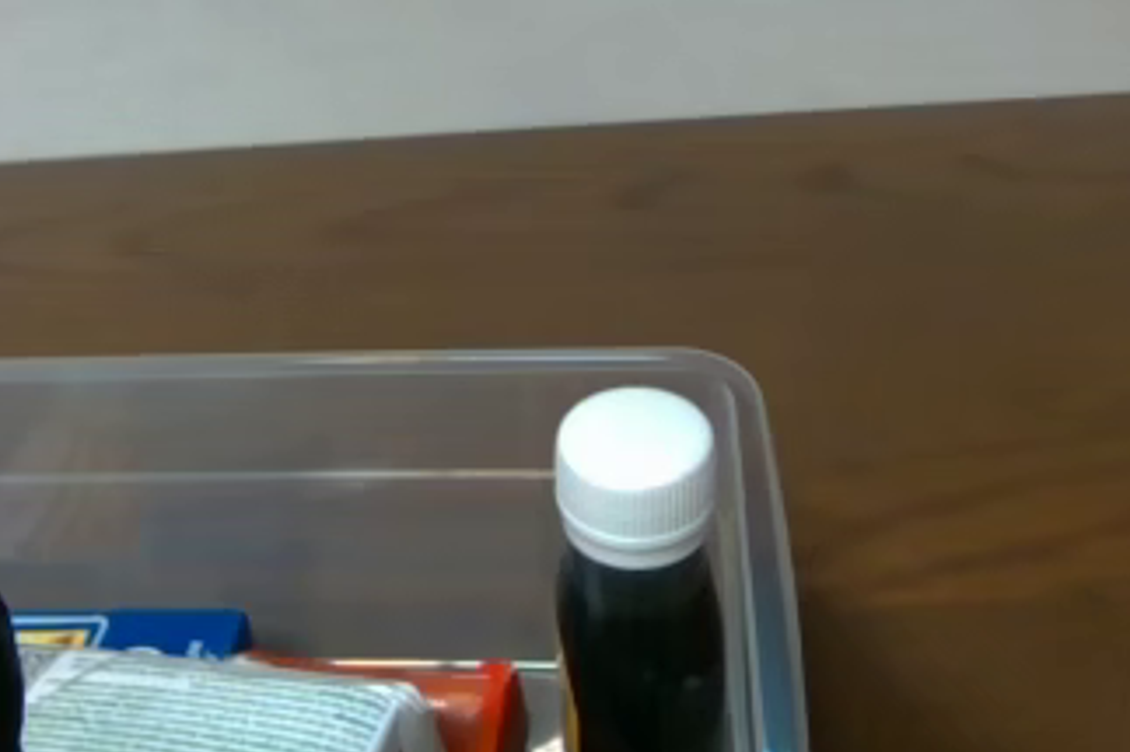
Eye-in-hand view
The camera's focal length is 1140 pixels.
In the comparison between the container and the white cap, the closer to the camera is the white cap.
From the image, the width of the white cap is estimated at 3 cm.
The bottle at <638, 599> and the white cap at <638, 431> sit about 3 cm from each other.
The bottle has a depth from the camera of 20 cm.
